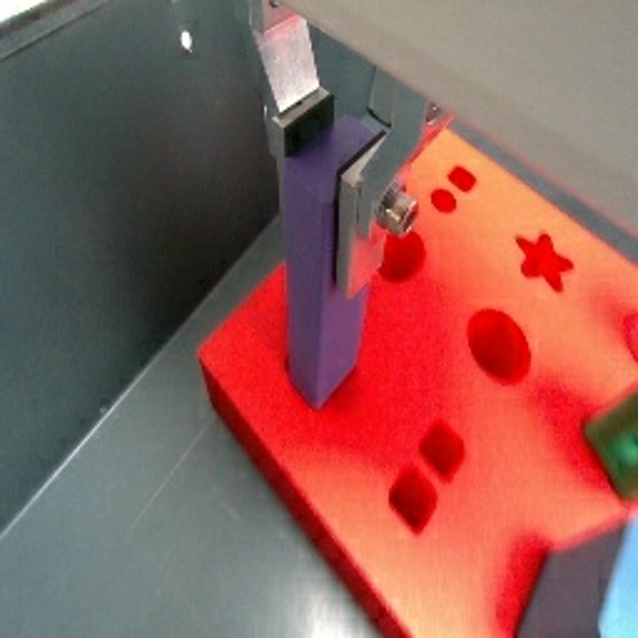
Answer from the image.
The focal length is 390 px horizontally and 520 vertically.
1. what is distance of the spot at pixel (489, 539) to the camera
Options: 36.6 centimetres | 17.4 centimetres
17.4 centimetres
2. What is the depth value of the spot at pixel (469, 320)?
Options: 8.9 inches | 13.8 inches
8.9 inches
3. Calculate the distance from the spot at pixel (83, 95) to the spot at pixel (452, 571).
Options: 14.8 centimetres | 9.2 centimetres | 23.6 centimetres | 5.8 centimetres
23.6 centimetres
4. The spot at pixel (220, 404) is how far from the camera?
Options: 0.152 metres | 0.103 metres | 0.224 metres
0.224 metres
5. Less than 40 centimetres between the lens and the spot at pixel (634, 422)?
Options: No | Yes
Yes
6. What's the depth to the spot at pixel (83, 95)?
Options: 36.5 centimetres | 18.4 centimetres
18.4 centimetres
